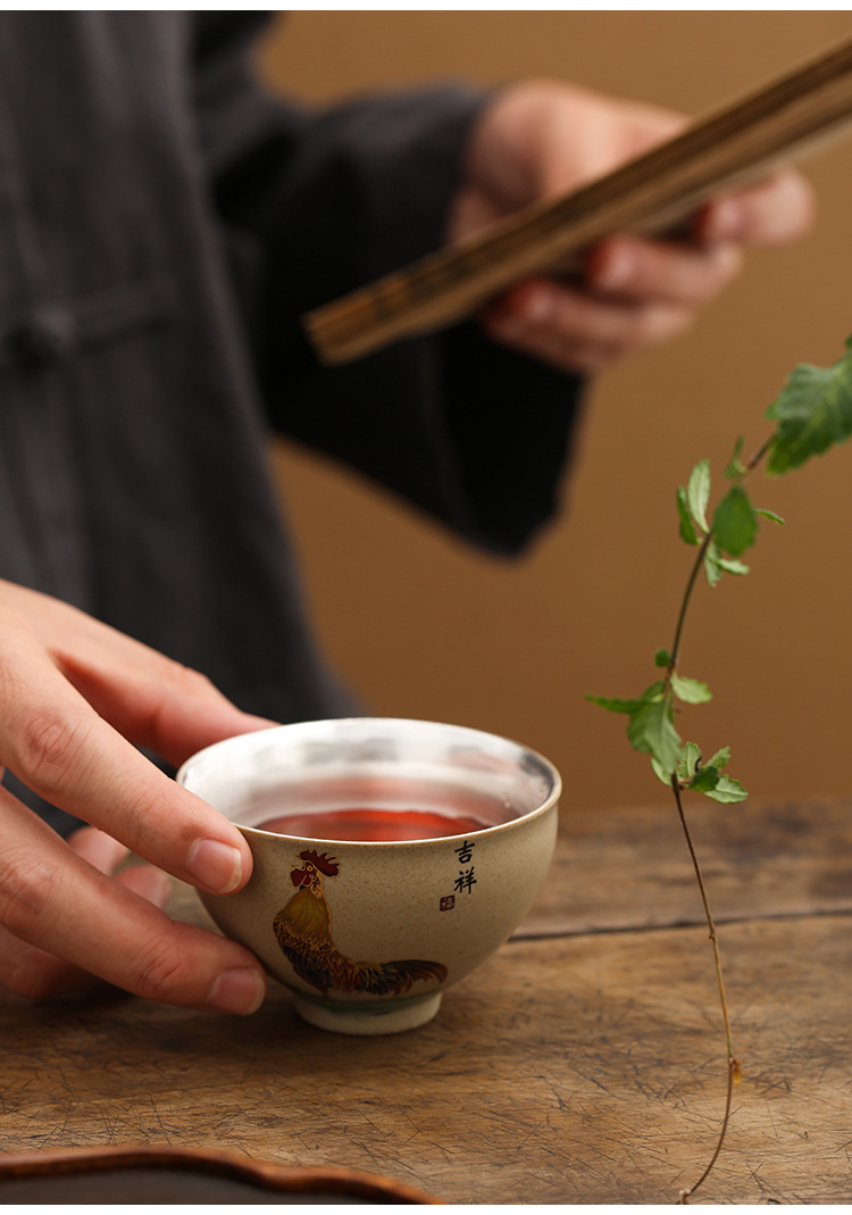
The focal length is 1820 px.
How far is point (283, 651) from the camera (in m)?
0.698
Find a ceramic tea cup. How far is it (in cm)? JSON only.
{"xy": [377, 859], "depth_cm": 33.8}
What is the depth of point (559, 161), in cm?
63.3
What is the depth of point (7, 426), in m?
0.612
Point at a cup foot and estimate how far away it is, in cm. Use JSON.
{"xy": [367, 1014], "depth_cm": 36.8}
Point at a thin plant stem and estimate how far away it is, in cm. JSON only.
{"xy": [723, 1000], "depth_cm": 31.1}
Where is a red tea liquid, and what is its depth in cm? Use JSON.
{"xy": [374, 825], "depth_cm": 38.1}
